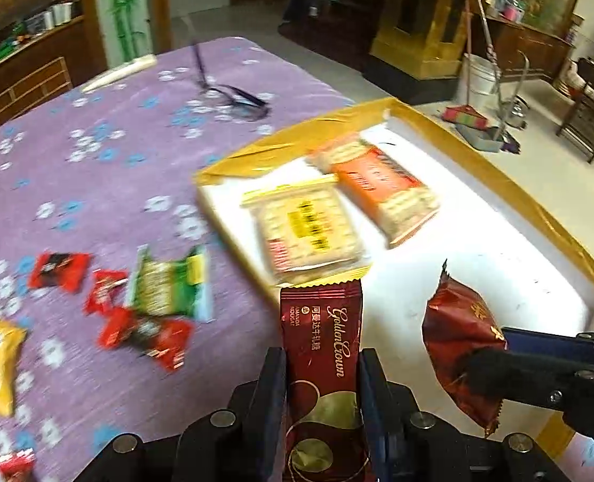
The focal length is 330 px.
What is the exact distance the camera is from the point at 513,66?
2.20 m

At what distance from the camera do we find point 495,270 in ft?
0.79

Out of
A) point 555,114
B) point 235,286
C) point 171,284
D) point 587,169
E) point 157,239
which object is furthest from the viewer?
point 555,114

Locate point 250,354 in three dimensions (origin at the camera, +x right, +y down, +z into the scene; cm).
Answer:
(-3.2, 7.4, 20.6)

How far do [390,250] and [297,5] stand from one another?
3318 mm

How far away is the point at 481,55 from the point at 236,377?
2442mm

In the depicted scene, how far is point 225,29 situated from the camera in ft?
9.49

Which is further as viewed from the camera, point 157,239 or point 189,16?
point 189,16

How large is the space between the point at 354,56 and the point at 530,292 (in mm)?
2547

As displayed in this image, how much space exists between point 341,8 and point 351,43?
2.170 ft

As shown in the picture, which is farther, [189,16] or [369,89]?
[189,16]

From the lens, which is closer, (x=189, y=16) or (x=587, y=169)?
(x=587, y=169)

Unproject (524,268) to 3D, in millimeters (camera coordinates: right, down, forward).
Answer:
(201, 21, 240)

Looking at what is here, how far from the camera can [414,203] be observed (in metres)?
0.26

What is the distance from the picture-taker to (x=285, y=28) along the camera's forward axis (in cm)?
278.4

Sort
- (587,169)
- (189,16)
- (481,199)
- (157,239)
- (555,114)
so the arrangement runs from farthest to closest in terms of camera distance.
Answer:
(189,16), (555,114), (587,169), (481,199), (157,239)

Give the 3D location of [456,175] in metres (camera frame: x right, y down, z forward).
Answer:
(0.162, -0.071, 0.306)

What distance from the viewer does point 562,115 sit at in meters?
2.40

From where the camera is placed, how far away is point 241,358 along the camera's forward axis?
0.20 meters

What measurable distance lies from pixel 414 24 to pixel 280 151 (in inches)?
77.02

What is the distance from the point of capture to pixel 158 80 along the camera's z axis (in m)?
0.45

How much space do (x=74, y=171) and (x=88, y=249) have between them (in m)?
0.14

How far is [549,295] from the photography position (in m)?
0.22
